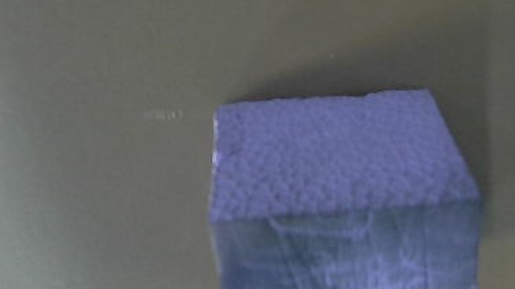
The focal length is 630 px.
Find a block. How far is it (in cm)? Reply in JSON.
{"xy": [345, 202], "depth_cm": 13.4}
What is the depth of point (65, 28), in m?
0.171
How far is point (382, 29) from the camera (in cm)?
17.4
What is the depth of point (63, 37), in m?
0.172
